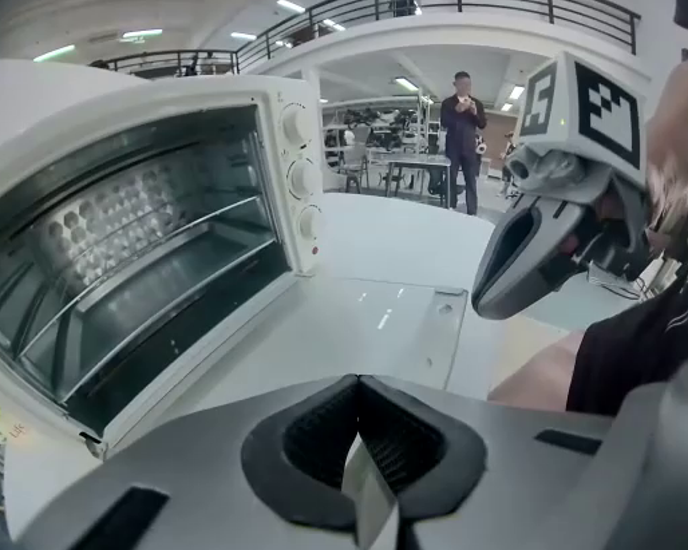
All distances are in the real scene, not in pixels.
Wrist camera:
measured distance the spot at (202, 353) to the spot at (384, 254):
13.3 inches
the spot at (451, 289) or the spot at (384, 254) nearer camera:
The spot at (451, 289)
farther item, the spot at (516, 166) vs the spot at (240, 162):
The spot at (240, 162)
